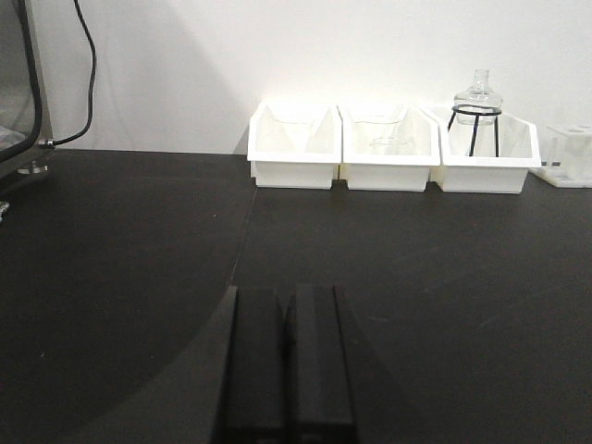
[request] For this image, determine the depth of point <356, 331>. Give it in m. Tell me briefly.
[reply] 0.097 m.
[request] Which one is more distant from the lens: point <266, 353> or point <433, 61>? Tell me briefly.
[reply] I'd go with point <433, 61>.
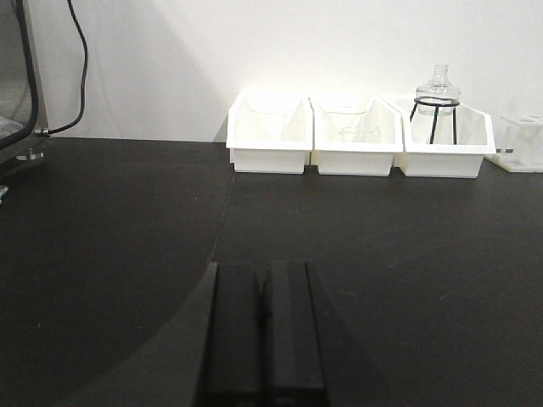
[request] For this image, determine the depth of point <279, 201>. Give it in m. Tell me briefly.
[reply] 0.663 m.
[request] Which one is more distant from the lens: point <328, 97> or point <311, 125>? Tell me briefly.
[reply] I'd go with point <328, 97>.
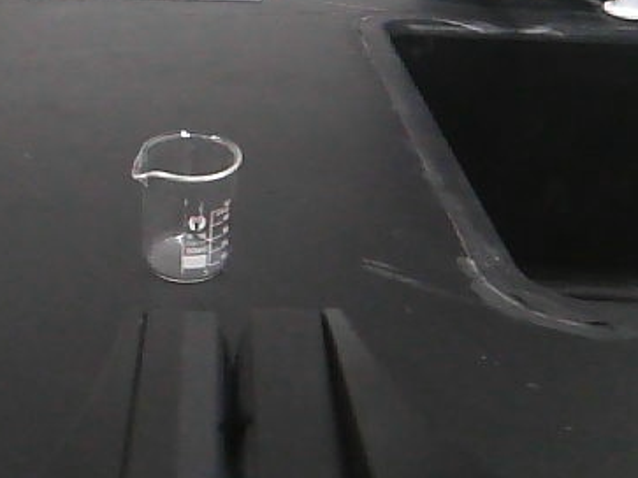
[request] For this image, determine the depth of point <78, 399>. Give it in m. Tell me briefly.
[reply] 0.347 m.
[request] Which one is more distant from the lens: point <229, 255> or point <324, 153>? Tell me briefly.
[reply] I'd go with point <324, 153>.
